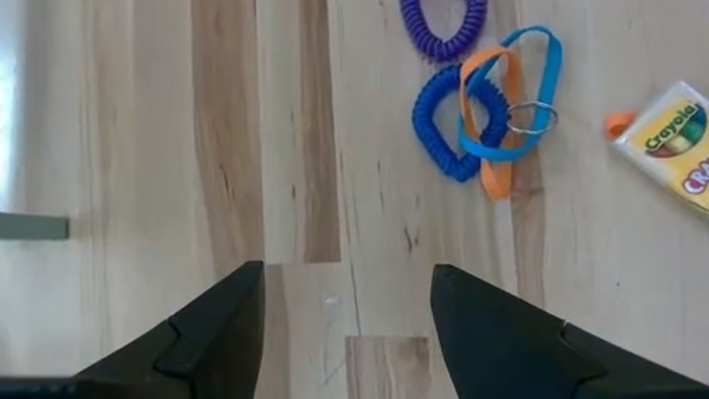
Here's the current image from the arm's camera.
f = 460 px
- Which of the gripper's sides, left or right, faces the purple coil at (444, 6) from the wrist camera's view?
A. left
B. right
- B
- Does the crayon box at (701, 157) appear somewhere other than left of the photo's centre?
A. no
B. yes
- B
